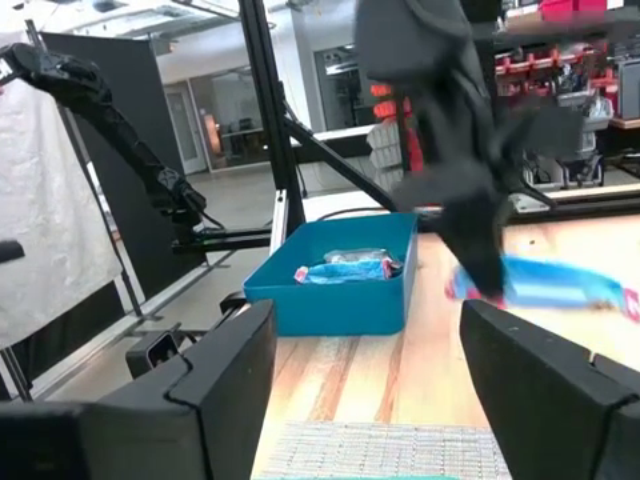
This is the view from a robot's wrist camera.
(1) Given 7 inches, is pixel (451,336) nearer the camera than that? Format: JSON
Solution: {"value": false}
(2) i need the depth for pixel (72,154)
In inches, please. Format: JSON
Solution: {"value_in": 93.5}
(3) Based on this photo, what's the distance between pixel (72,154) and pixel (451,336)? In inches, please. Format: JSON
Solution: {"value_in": 98.8}
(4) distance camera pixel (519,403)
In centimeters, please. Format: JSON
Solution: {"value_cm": 7.9}
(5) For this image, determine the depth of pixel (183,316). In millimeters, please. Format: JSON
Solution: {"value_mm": 2710}
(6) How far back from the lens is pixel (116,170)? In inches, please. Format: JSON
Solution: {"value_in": 107.8}
